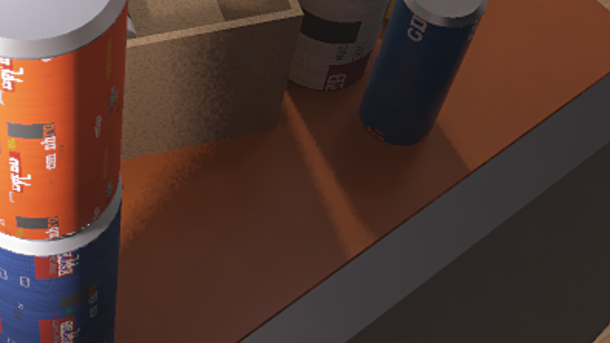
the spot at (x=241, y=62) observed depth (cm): 71.7
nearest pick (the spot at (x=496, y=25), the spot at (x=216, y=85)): spot at (x=216, y=85)
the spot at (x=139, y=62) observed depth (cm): 67.9
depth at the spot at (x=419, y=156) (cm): 80.3
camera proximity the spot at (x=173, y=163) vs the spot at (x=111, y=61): spot at (x=111, y=61)
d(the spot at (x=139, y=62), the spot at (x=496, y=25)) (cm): 32.1
